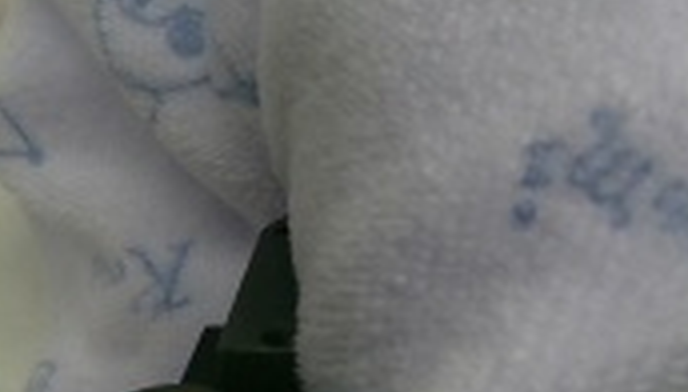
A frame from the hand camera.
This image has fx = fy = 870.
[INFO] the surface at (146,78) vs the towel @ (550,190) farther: the surface at (146,78)
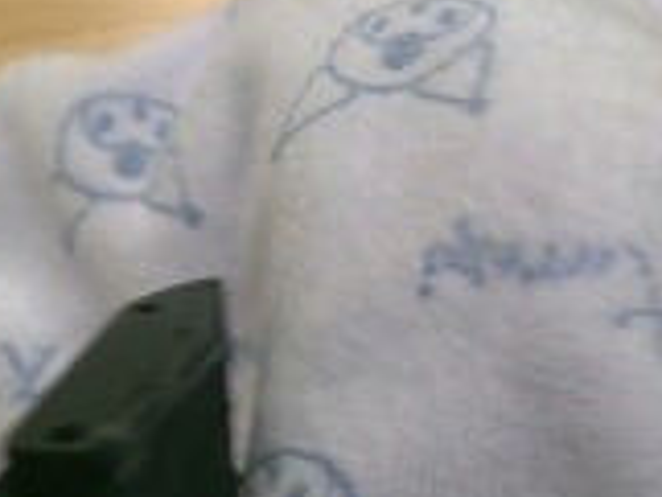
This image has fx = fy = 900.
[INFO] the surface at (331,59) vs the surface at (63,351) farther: the surface at (63,351)
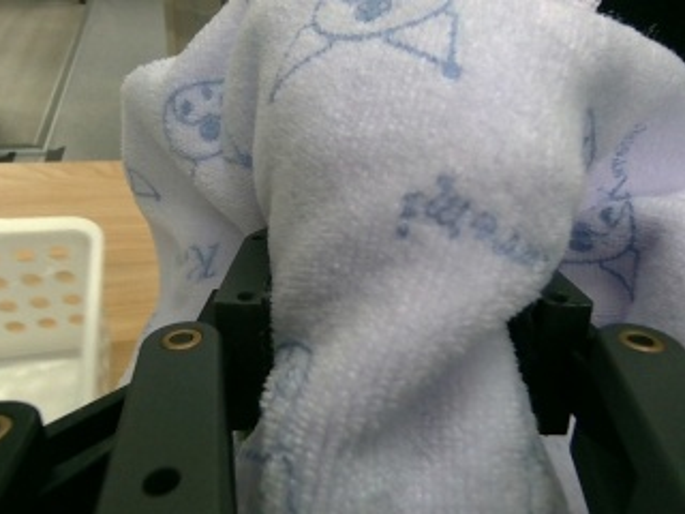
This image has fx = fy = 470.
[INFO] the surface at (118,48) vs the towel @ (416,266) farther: the surface at (118,48)
